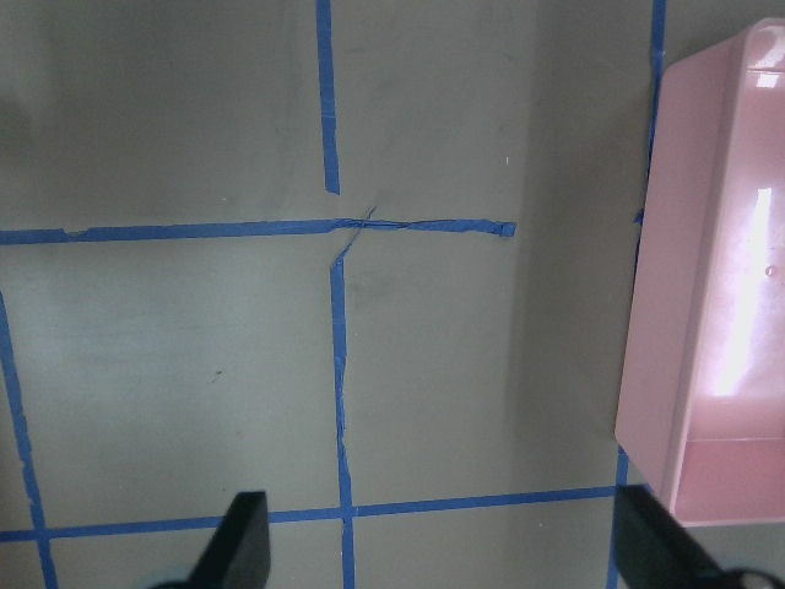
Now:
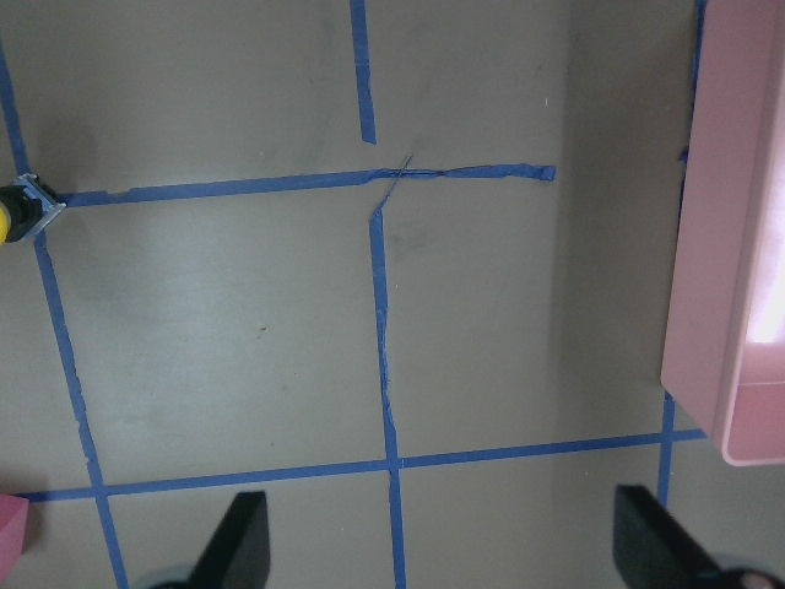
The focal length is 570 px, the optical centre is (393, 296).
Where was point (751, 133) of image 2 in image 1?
[700, 204]
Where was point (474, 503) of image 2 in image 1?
[427, 553]
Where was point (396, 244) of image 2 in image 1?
[357, 293]
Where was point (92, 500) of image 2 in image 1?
[33, 542]
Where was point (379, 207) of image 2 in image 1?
[341, 256]
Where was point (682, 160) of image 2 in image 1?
[638, 221]
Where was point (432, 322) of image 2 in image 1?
[390, 370]
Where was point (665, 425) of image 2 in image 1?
[618, 479]
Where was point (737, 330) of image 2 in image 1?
[685, 394]
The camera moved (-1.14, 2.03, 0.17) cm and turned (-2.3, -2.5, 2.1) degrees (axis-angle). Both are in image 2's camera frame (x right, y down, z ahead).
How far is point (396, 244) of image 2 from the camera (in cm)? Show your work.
Same point in image 1: (357, 293)
Lens distortion: small
Corrected for the turn = (357, 293) rotated by (2.3, 2.5, -2.1) degrees = (381, 271)
Disparity in y = 271 - 244 = 27 px
Pixels from centre = 271 - 296 = -25 px
Depth = (focal length * move down - pixels from centre * move ahead) / disparity = (570 * 2.03 - (-25) * 0.17) / 27 = (1157.1 - (-4.25)) / 27 = 1161.35 / 27 = 43.0 cm
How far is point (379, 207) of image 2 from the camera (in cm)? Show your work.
Same point in image 1: (341, 256)
Lens distortion: small
Corrected for the turn = (341, 256) rotated by (2.3, 2.5, -2.1) degrees = (364, 235)
Disparity in y = 235 - 207 = 28 px
Pixels from centre = 235 - 296 = -61 px
Depth = (focal length * move down - pixels from centre * move ahead) / disparity = (570 * 2.03 - (-61) * 0.17) / 28 = (1157.1 - (-10.37)) / 28 = 1167.47 / 28 = 41.7 cm
